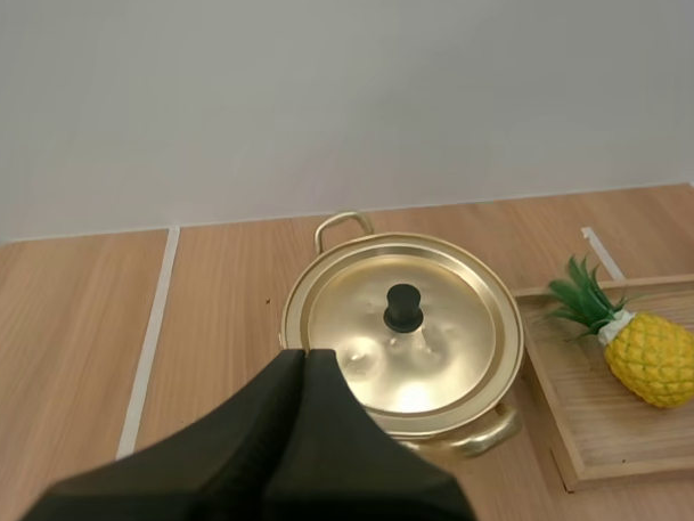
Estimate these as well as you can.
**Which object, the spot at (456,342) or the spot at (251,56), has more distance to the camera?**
I'd go with the spot at (251,56).

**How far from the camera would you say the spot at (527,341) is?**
About 36.0 cm.

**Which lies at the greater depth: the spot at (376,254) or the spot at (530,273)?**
The spot at (530,273) is farther.

